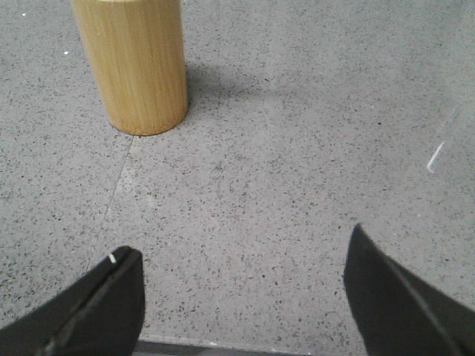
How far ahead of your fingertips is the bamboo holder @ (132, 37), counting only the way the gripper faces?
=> about 18.5 cm
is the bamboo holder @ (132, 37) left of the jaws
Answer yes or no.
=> yes
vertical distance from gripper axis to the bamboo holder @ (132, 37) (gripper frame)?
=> 6.7 cm up
